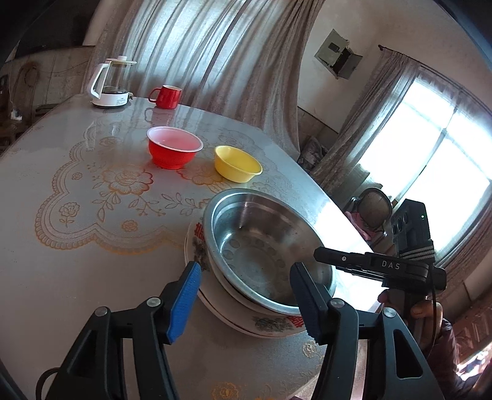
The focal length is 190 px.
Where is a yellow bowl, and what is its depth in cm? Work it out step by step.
Position in the image: (238, 170)
Endpoints: (214, 154), (255, 175)
Size in the image = sqrt((255 - 214)**2 + (175 - 154)**2) = 46 px
True size ~ 9.5 cm
Distance = focal length * true size / size in the image = 190 * 9.5 / 46 = 39.2 cm
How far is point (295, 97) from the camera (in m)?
1.68
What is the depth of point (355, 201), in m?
1.77
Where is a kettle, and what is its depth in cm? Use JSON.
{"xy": [108, 92], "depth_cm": 37.7}
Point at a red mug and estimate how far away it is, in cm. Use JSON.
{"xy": [169, 95], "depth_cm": 55.7}
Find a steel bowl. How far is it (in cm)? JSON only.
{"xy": [255, 236], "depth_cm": 27.3}
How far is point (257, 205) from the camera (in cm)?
26.4
